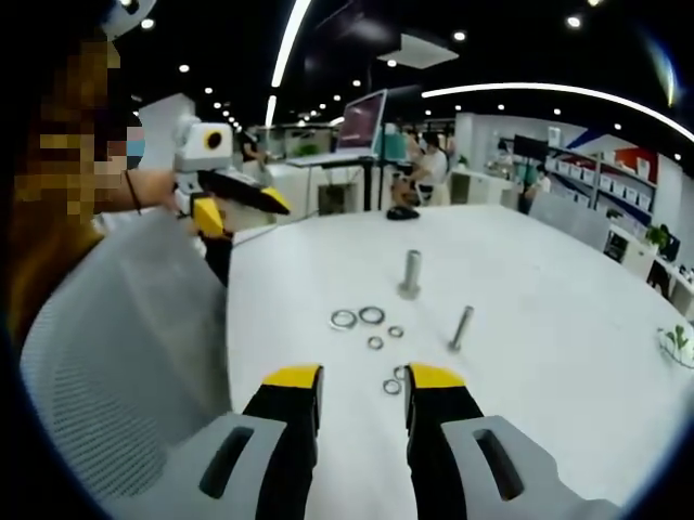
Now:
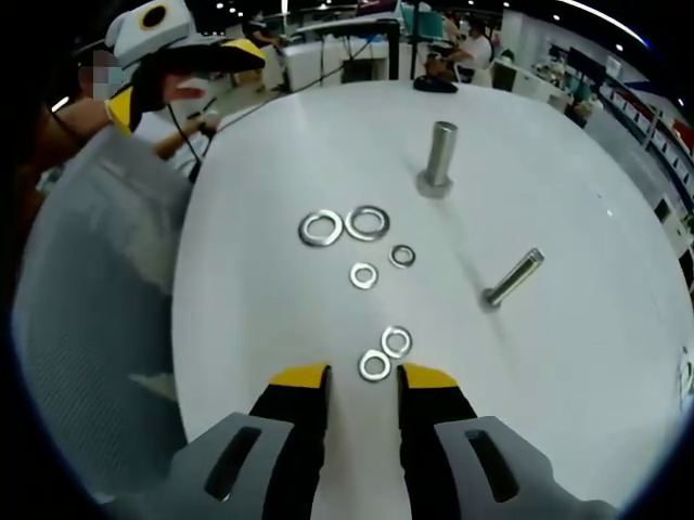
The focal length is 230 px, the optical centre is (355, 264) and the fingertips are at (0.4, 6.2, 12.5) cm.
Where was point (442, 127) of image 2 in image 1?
[412, 254]
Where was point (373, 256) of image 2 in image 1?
[378, 333]
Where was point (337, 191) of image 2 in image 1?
[345, 297]
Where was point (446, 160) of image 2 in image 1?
[416, 275]
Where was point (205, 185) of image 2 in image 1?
[238, 289]
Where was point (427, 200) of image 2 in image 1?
[406, 301]
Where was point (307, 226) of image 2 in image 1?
[332, 320]
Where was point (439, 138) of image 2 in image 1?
[410, 261]
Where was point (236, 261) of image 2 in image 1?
[285, 341]
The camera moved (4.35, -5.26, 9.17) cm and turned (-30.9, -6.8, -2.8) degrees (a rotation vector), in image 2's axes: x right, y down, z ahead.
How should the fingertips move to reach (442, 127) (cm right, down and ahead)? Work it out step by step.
Same point in image 1: (412, 254)
Lens distortion: too large to triangulate
Depth by eye ≈ 13.8 cm
Right of the camera ≈ 6.4 cm
Down from the camera ≈ -10.1 cm
Offset = (right, down, depth) − fingertips = (6.4, -10.1, 13.8) − (0.4, 6.2, 12.5) = (6.0, -16.3, 1.3) cm
Between the fingers? no
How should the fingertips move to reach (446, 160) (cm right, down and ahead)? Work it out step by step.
Same point in image 1: (416, 275)
Lens distortion: too large to triangulate
Depth by eye ≈ 16.1 cm
Right of the camera ≈ 7.3 cm
Down from the camera ≈ -8.3 cm
Offset = (right, down, depth) − fingertips = (7.3, -8.3, 16.1) − (0.4, 6.2, 12.5) = (6.9, -14.5, 3.6) cm
Between the fingers? no
